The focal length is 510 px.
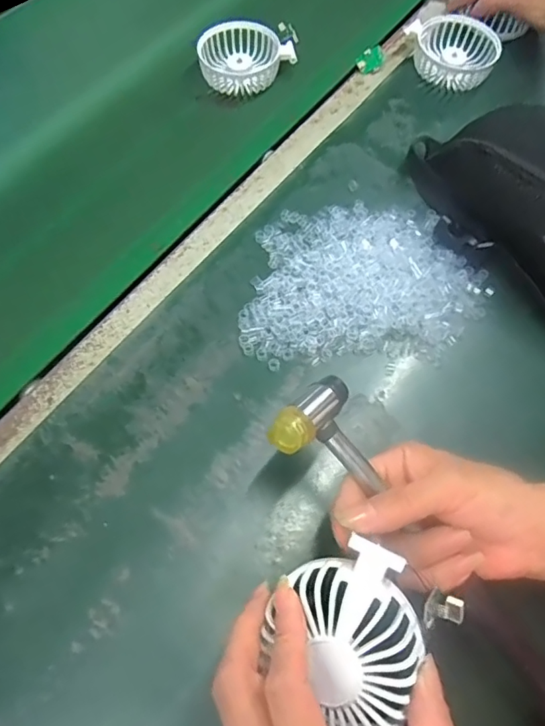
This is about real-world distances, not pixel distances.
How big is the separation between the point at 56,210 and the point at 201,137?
16.2cm

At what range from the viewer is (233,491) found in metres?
0.366

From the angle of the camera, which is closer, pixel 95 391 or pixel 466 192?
pixel 95 391

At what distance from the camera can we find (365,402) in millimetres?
400

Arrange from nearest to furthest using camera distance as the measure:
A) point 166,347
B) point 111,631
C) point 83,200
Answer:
point 111,631 → point 166,347 → point 83,200

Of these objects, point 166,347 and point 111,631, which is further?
point 166,347

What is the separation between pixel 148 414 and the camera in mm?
389

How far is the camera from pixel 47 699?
30.8 cm

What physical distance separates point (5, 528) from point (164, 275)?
23.2cm

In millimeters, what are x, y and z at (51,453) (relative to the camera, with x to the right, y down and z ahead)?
(-163, 66, 373)

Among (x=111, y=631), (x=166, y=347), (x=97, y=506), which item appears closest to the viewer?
(x=111, y=631)

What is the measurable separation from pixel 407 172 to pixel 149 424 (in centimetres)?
34.4

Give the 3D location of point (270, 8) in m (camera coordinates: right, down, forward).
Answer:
(-0.003, -0.534, 0.763)

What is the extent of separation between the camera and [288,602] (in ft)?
0.839

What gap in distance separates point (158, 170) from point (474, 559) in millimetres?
430

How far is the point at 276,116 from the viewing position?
21.26 inches

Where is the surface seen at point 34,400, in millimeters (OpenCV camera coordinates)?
(-185, 30, 395)

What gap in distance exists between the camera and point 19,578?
33.8 centimetres

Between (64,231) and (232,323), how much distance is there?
0.190m

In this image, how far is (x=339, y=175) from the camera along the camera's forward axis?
0.496 meters

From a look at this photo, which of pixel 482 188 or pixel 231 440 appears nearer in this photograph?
pixel 231 440

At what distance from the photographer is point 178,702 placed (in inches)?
12.29

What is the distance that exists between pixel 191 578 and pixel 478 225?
373 millimetres
